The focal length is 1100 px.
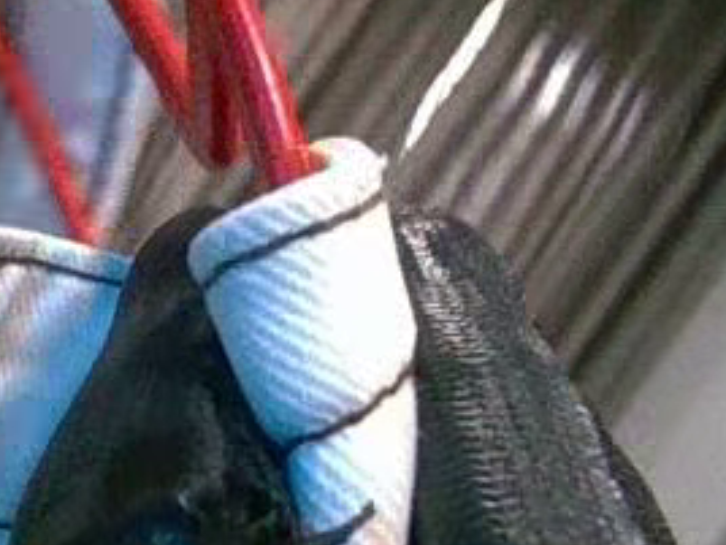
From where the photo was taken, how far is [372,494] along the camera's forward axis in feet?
0.223

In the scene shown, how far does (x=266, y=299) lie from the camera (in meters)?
0.066

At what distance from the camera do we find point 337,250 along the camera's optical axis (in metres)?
0.063

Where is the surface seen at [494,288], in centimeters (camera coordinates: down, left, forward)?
(0.1, -0.8, 6.7)

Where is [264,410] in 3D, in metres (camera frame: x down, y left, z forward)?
(0.008, 0.006, 0.069)

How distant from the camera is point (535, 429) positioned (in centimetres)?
6.4

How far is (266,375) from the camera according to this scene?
0.068 m

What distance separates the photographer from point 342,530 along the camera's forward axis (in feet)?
0.228

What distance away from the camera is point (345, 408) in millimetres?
70

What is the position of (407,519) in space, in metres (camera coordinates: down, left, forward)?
(0.015, -0.002, 0.068)

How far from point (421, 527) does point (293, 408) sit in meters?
0.010

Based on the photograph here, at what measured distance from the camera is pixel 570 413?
6.6 centimetres

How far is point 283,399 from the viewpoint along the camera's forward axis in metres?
0.068
